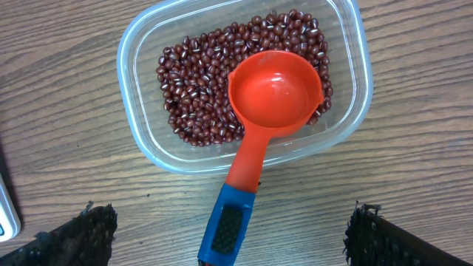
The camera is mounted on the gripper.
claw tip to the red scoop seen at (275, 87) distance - 118 millimetres
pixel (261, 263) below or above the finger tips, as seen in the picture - below
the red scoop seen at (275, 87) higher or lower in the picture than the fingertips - higher
